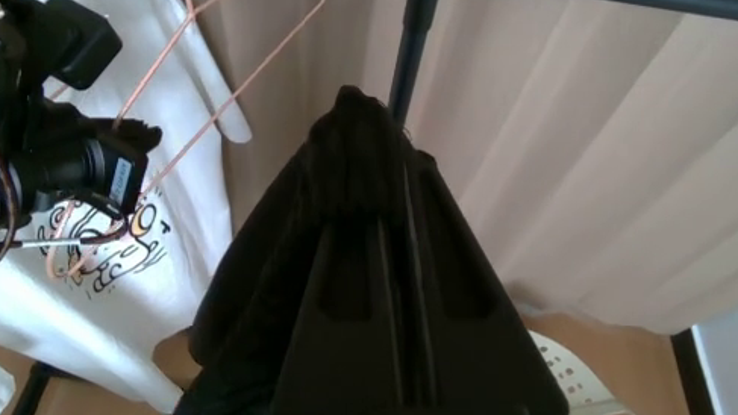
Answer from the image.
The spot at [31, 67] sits 26.2 centimetres from the camera.
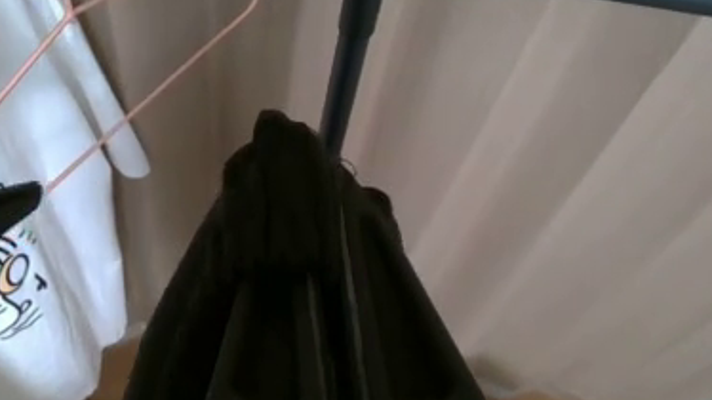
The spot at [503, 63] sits 71.1 centimetres from the camera.
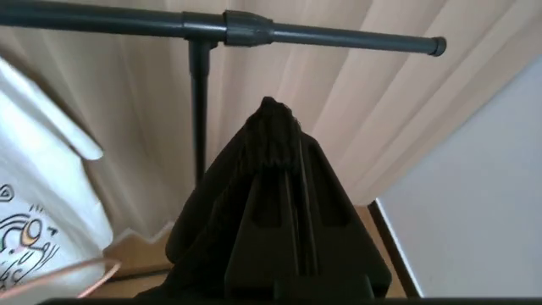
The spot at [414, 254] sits 130.5 centimetres from the camera.
